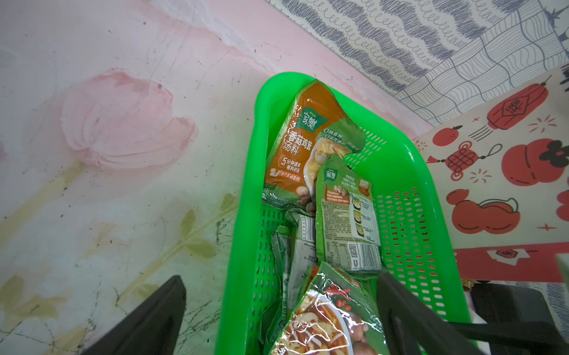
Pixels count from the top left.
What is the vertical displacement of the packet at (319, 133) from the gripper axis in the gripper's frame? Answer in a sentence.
The up/down move of the end effector in its own frame that lines it up with the packet at (319, 133) is 1.4cm up.
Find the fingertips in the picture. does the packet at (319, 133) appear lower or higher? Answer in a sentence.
In the picture, the packet at (319, 133) appears higher than the fingertips.
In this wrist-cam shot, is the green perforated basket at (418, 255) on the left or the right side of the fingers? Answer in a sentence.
To line up with the green perforated basket at (418, 255), the gripper must shift right.
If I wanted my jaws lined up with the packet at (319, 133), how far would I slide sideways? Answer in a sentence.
To line the gripper up with the packet at (319, 133), it needs to move 4.9cm right.
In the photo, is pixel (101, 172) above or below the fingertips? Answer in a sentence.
In the photo, pixel (101, 172) is above the fingertips.
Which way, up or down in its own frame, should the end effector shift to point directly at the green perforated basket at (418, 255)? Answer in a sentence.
To aim directly at the green perforated basket at (418, 255), the end effector must shift, in its own frame, down.
